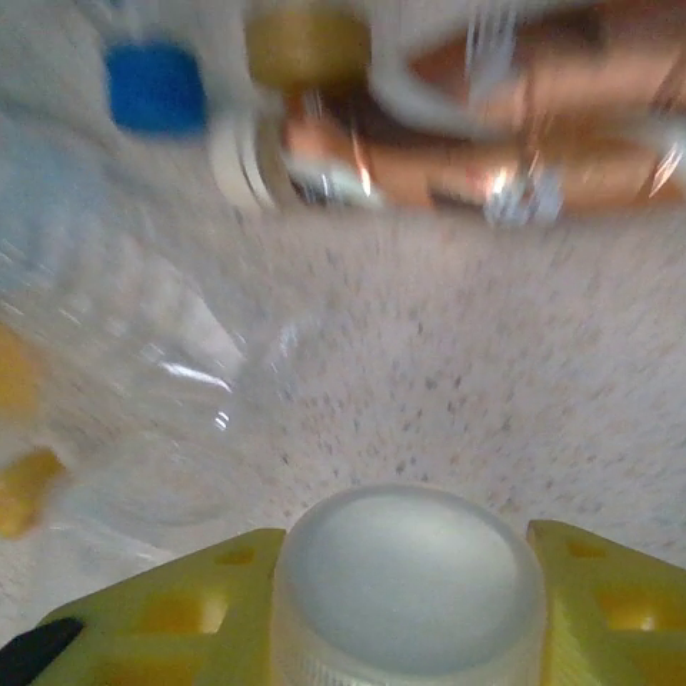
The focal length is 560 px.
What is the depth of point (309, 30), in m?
0.16
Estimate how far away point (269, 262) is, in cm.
21.2
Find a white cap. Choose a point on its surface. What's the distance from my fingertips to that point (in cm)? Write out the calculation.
Where the fingertips would meet: at (407, 556), depth: about 9.3 cm
White cap: at (408, 570), depth: about 7.7 cm
Forward = object depth - fingertip depth = 7.7 - 9.3 = -1.6 cm
Right of the fingertips: about 0.0 cm
Down from the fingertips: about -0.4 cm
Straight-line distance = sqrt(forward^2 + right^2 + down^2) = sqrt((-1.6)^2 + 0.0^2 + (-0.4)^2) = 1.6 cm
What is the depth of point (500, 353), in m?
0.20
